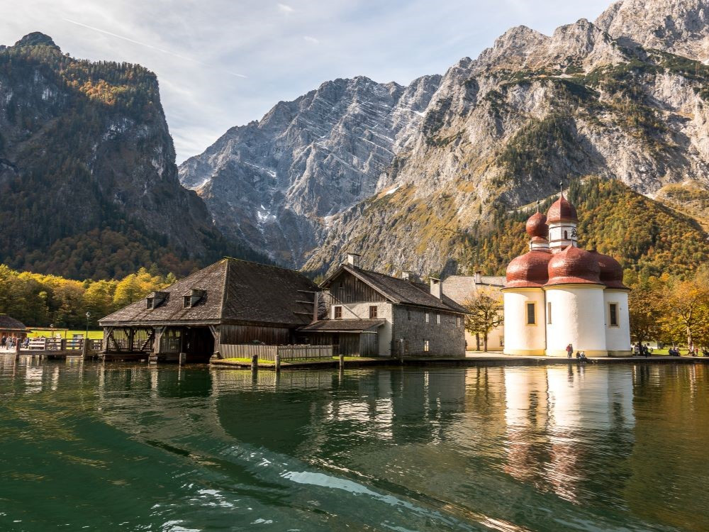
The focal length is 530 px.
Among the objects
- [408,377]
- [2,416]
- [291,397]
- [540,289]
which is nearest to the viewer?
[2,416]

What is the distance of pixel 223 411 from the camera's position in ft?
65.4

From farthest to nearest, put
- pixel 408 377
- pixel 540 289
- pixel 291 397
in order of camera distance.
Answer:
1. pixel 540 289
2. pixel 408 377
3. pixel 291 397

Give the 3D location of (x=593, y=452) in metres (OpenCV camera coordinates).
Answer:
(6.15, 4.81, 13.67)

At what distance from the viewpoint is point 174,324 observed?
4488cm

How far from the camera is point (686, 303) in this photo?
73250mm

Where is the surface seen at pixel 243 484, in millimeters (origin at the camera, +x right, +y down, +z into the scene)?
(-2360, 4637, 11305)

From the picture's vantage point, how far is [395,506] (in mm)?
9766

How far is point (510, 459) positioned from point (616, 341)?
2185 inches

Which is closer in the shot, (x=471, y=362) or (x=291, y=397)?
(x=291, y=397)

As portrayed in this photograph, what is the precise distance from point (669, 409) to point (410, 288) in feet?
129

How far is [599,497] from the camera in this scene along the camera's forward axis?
1009cm

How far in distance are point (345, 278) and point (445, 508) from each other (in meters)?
44.0

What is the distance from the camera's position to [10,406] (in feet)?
69.3

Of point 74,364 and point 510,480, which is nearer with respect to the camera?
point 510,480

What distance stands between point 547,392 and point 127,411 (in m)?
20.5

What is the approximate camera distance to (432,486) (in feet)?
35.3

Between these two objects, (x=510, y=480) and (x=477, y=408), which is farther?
(x=477, y=408)

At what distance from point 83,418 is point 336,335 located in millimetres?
33279

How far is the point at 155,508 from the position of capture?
9.76 meters

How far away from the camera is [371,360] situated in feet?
148

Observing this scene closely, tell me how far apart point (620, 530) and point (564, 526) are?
870mm

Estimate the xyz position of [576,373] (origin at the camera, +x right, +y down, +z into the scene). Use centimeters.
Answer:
(1748, 847, 4194)
